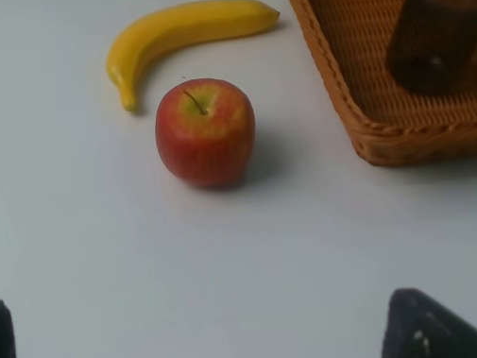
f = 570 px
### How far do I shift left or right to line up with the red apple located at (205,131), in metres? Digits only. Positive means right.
+0.015

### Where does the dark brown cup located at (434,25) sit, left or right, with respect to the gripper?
right

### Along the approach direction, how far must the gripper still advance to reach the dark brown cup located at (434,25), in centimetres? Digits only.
35.3

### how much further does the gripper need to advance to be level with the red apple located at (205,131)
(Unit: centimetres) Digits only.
29.2

